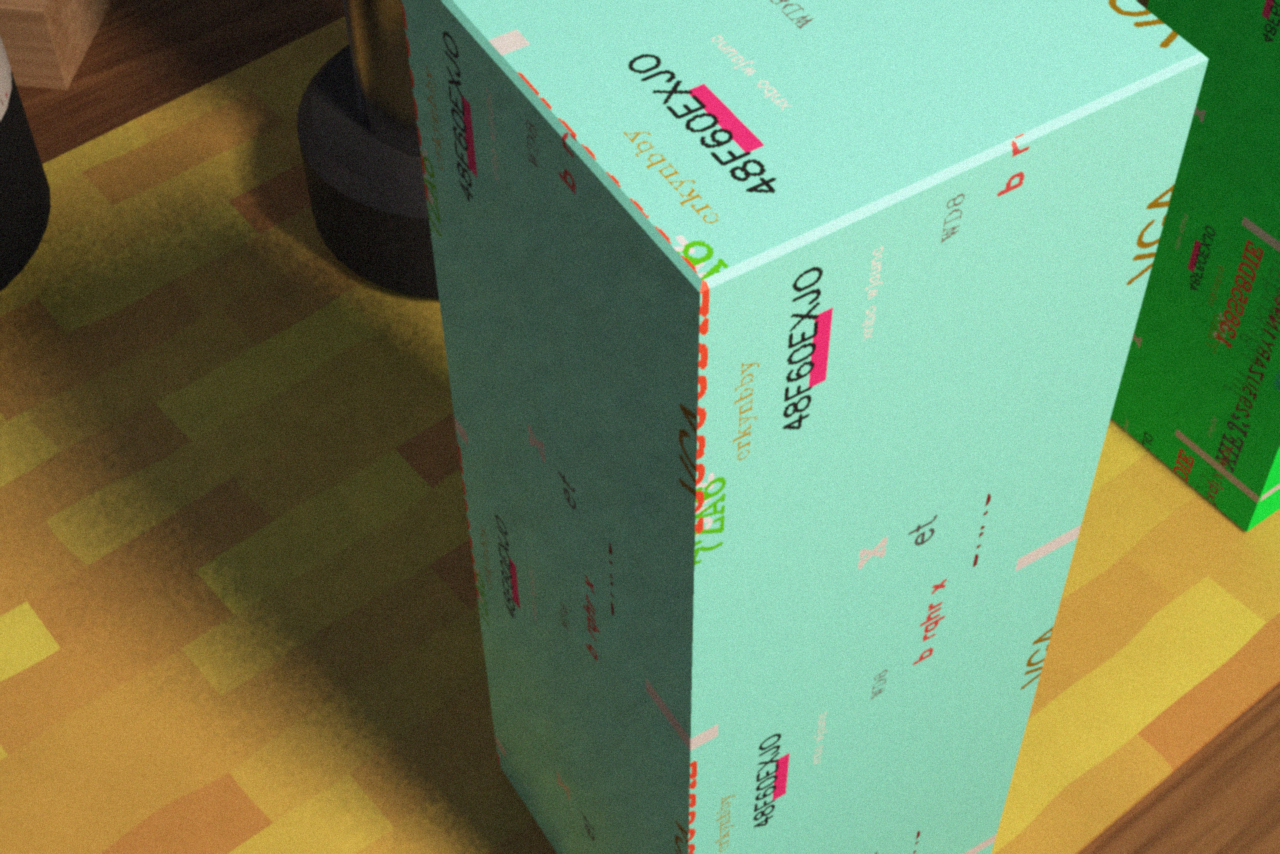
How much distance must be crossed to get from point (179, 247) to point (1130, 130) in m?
0.32

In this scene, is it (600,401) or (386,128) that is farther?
(386,128)

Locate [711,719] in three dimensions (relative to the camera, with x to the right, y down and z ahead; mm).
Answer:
(10, 41, 275)

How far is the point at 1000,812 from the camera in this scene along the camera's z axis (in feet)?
1.21

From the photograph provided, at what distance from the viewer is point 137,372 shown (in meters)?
0.47

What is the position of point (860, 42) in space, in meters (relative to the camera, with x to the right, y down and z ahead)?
(0.026, -0.045, 0.231)

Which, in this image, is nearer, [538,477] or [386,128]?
[538,477]

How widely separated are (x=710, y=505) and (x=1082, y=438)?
0.230ft

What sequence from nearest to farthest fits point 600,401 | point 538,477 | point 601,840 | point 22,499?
point 600,401 → point 538,477 → point 601,840 → point 22,499

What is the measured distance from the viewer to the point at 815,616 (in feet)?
0.89

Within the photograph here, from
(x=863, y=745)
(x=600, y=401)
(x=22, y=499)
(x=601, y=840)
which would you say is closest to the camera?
(x=600, y=401)

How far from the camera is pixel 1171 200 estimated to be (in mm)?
402

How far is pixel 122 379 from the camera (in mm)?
468

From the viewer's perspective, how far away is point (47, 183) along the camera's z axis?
508 mm

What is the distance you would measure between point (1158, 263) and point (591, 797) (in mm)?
172

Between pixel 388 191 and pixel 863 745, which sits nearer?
pixel 863 745

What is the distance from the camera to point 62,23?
0.53m

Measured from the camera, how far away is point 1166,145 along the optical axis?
23.7 centimetres

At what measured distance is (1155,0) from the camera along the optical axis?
37.8cm

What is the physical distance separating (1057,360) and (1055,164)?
4.0 centimetres

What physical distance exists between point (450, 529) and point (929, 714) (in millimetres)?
152

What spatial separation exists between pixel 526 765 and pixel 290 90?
23.5 cm

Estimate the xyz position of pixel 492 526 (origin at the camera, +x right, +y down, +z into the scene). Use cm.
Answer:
(-2.4, 1.6, 32.2)
